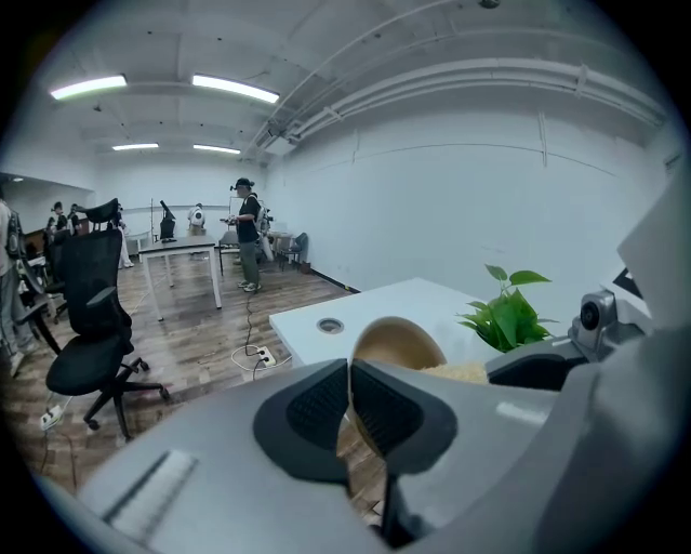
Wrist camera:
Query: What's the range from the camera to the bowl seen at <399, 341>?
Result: 0.143 metres
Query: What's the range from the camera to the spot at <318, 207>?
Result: 2.863 metres
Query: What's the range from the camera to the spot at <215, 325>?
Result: 1.306 metres
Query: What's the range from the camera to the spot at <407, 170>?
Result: 1.655 metres
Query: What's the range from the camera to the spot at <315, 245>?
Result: 3.082 metres
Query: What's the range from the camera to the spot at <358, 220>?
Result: 2.278 metres
